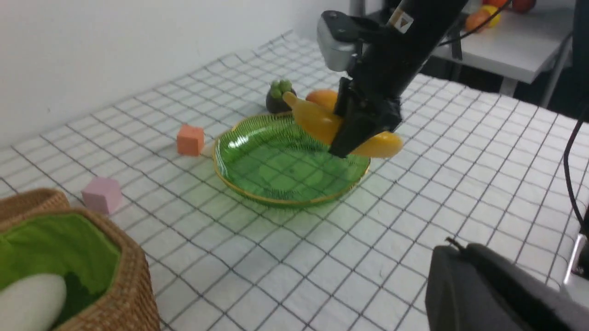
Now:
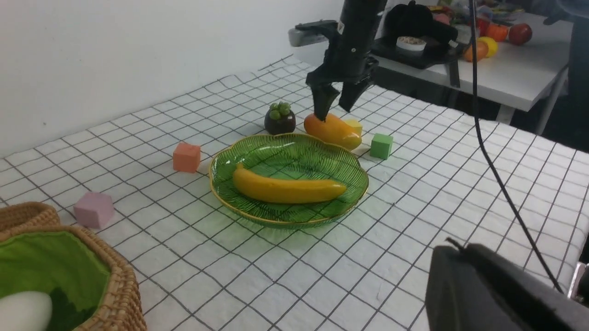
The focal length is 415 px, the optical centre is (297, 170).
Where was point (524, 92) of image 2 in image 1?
[527, 62]
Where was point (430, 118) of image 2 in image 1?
[432, 93]
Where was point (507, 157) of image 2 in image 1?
[509, 130]
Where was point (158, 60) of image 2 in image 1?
[157, 43]
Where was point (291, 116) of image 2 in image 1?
[293, 95]
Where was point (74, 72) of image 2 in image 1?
[74, 58]
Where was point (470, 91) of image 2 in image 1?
[473, 63]
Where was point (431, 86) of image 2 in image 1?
[433, 59]
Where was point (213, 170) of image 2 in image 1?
[217, 153]
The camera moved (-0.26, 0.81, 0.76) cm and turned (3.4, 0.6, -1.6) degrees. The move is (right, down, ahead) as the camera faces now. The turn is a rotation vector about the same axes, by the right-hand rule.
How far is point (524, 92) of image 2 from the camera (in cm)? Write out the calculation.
Same point in image 1: (527, 62)
Lens distortion: small
With the camera's turn undone = (527, 62) rotated by (-3.4, -0.6, 1.6) degrees = (521, 95)
Shift in x = 521 - 524 = -3 px, too small to triangulate
Depth: about 117.2 cm
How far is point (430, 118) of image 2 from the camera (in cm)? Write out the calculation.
Same point in image 1: (432, 93)
Lens distortion: small
With the camera's turn undone = (432, 93) rotated by (-3.4, -0.6, 1.6) degrees = (428, 122)
Shift in y = 122 - 118 = 4 px, too small to triangulate
Depth: about 95.6 cm
